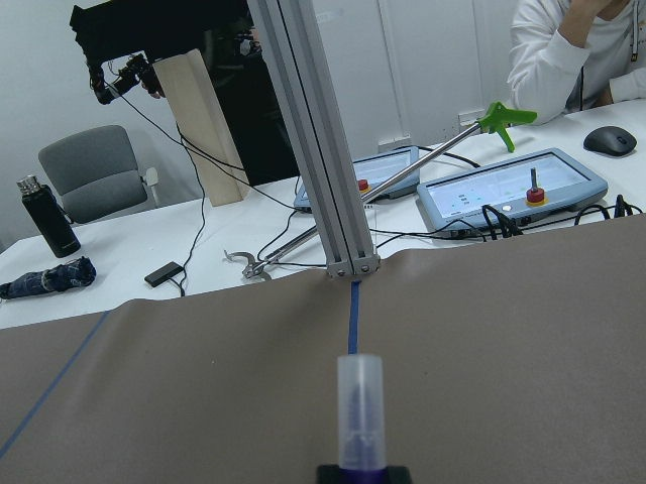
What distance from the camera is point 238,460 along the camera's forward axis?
0.424 metres

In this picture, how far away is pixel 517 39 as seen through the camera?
121.4cm

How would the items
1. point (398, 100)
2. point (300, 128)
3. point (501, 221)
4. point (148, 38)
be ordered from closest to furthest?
point (300, 128), point (501, 221), point (148, 38), point (398, 100)

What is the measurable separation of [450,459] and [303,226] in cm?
73.0

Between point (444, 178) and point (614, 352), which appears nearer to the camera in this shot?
point (614, 352)

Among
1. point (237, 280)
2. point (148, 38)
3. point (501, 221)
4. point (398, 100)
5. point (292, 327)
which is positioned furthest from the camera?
point (398, 100)

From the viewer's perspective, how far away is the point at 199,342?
1.952ft

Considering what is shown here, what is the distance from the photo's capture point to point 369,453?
0.500 feet

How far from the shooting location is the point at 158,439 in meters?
0.472

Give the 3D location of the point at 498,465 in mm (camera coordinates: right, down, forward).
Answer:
(133, 172, 355)

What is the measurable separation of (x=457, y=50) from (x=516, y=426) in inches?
88.05

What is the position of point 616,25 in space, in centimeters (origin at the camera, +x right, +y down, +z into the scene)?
(73.0, -53.6, 115.4)

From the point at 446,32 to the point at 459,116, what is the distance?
0.420 metres

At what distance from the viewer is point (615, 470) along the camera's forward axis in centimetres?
32.8

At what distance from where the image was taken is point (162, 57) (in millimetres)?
1117

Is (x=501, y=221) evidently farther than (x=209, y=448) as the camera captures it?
Yes

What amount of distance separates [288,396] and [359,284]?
187 millimetres

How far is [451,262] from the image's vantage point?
1.952ft

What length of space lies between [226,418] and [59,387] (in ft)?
0.877

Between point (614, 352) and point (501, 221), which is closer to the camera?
point (614, 352)

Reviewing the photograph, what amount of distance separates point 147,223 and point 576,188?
42.56 inches

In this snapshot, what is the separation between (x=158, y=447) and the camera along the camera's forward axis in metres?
0.462

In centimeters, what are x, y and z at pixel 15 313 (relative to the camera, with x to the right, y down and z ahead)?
(-70.0, 16.6, 105.6)
